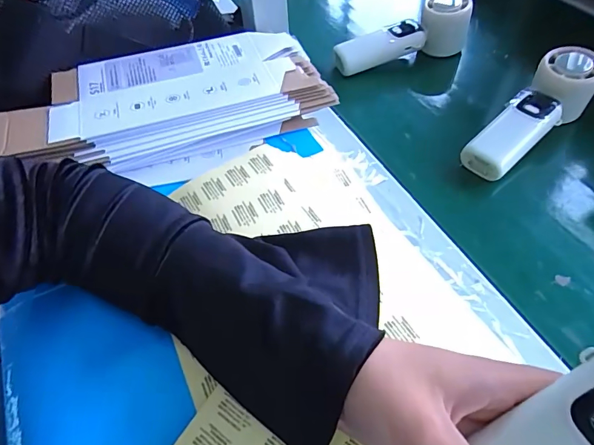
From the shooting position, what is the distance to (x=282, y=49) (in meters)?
0.424

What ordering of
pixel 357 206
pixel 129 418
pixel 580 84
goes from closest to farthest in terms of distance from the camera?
1. pixel 129 418
2. pixel 357 206
3. pixel 580 84

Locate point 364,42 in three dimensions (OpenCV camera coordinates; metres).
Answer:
(0.081, -0.217, 0.490)

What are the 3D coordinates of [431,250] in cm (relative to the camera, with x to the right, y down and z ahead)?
(10.7, 2.2, 32.5)

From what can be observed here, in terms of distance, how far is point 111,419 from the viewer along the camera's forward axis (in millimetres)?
258

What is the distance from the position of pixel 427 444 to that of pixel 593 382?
0.073m

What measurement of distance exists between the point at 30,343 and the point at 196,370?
131 millimetres

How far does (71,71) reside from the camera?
1.334ft

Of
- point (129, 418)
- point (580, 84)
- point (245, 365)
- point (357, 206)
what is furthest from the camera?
point (580, 84)

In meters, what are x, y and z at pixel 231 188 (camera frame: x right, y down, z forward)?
(-0.054, -0.028, 0.345)

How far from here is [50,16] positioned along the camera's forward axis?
1.332 feet

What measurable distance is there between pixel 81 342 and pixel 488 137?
37.9 cm

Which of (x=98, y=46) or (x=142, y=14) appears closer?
(x=98, y=46)

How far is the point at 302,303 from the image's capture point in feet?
0.691

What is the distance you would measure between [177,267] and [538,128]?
0.343 meters

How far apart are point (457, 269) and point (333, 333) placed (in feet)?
0.527

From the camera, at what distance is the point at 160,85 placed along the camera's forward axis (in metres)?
0.387

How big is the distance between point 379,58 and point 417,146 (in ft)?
0.443

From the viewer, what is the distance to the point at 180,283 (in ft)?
0.786

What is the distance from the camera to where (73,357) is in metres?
0.289

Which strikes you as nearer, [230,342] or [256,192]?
[230,342]

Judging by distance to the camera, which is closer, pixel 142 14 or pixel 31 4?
pixel 31 4

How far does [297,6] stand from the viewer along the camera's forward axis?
0.799 meters
